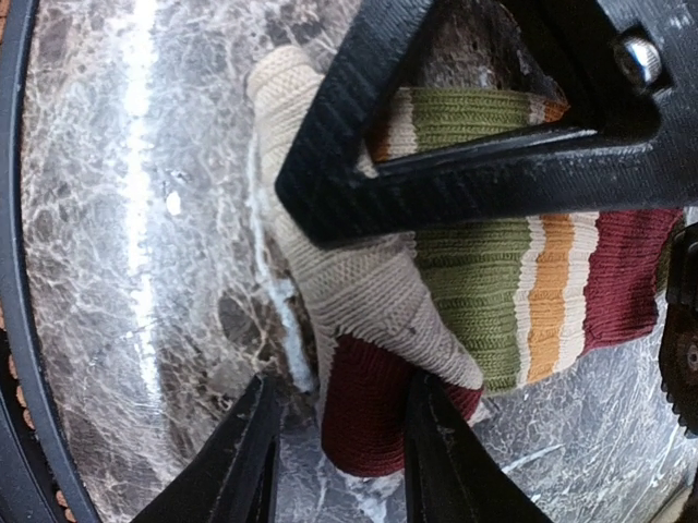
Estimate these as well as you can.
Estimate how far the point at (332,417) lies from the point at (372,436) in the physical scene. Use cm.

1.1 centimetres

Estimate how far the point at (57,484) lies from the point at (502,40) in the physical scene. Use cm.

19.7 centimetres

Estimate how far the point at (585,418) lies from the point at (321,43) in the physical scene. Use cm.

17.3 centimetres

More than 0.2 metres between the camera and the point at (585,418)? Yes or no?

no

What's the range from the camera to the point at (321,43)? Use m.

0.079 metres

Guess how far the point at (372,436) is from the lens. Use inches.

3.3 inches

